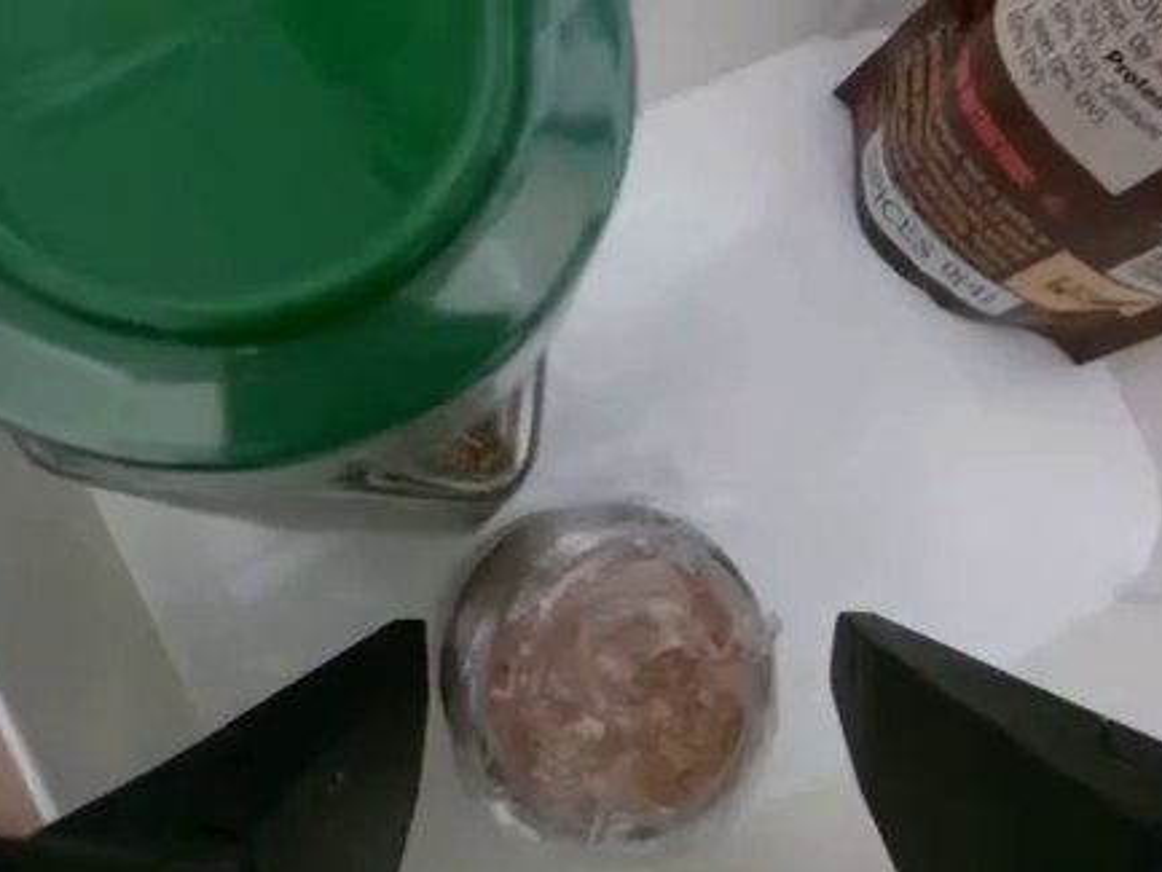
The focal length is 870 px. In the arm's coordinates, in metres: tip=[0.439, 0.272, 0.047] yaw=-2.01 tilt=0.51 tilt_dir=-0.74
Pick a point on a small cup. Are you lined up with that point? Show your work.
Small cup: at (613, 669)
Spot straight below the gripper: (624, 644)
Error right in the image ~ -0.006 m
Error up in the image ~ -0.002 m
Image right, in the arm's axes = (cos(yaw), sin(yaw)) = (cos(-2.01), sin(-2.01)) = (-0.425, -0.905)
Image up, in the arm's axes = (-sin(yaw), cos(yaw)) = (0.905, -0.425)
Move = error right * image right + error up * image up = -0.006 * (-0.425, -0.905) + (-0.002) * (0.905, -0.425) = (0.001, 0.006) m
New position = tip + move = (0.439, 0.272) + (0.001, 0.006) = (0.440, 0.278) m
Length of the move = sqrt(0.001**2 + 0.006**2) = 0.006 m
Lined up (within 0.02 m)? 0.006 < 0.02, so yes
